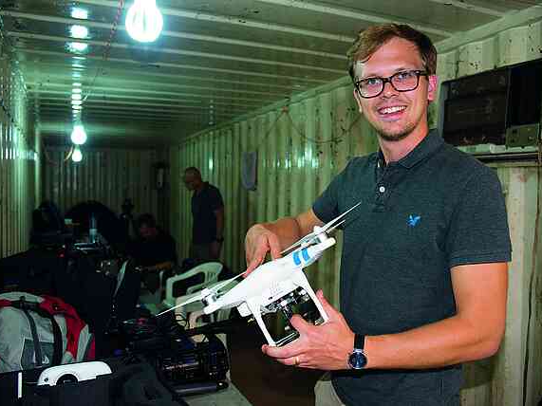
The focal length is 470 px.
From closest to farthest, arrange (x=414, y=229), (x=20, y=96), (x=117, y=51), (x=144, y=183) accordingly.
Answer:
1. (x=414, y=229)
2. (x=117, y=51)
3. (x=20, y=96)
4. (x=144, y=183)

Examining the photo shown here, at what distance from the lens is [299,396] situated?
13.9 feet

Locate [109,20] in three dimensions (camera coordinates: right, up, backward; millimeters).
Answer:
(-1113, 1261, -3234)

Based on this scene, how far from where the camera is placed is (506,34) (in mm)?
3007

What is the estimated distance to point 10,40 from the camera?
3.69m

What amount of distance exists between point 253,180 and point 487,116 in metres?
4.18

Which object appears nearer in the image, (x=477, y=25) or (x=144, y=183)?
(x=477, y=25)

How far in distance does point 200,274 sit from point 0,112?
8.78 ft

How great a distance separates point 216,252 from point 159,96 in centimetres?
241

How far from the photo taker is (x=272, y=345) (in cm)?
115

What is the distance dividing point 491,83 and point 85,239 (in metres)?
6.24

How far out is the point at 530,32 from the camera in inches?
113

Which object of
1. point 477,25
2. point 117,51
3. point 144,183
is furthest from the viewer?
point 144,183

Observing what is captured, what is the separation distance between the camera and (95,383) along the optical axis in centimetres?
158

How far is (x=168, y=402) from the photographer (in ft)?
4.93

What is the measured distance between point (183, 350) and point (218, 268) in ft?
10.6

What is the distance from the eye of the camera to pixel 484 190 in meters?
1.22

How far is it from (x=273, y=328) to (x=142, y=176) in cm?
830

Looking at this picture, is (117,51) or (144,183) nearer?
(117,51)

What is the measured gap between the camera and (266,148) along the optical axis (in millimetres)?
6474

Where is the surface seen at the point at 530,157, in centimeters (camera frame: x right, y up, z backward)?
(148, 26, -264)

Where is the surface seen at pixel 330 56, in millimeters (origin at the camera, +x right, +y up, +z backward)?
(512, 1254, -3980)

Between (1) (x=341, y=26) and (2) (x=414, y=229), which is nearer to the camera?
(2) (x=414, y=229)
